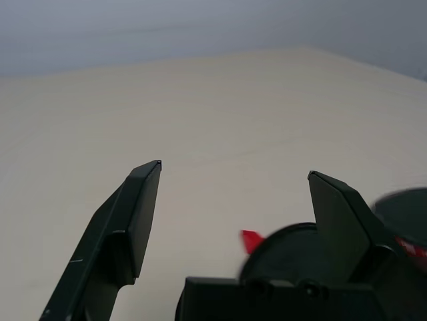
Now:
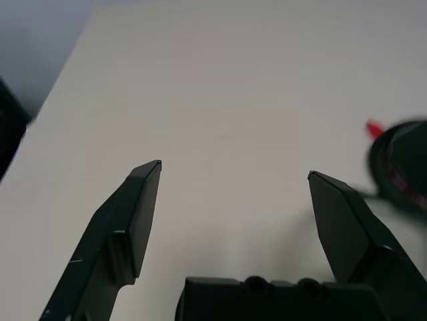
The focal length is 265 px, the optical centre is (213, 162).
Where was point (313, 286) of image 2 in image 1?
on the gripper
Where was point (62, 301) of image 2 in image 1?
on the gripper
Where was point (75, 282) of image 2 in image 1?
on the gripper
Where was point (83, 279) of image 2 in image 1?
on the gripper
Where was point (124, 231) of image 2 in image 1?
on the gripper
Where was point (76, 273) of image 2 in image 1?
on the gripper
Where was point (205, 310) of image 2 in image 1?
on the gripper
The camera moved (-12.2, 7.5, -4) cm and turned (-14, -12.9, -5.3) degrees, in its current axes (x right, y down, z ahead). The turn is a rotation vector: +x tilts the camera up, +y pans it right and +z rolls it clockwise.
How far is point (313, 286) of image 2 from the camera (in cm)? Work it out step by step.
Same point in image 1: it moves with the camera, so can't triangulate
Estimated depth ≈ 6.1 cm
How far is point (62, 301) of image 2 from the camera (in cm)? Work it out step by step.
Same point in image 1: it moves with the camera, so can't triangulate
Estimated depth ≈ 5.8 cm
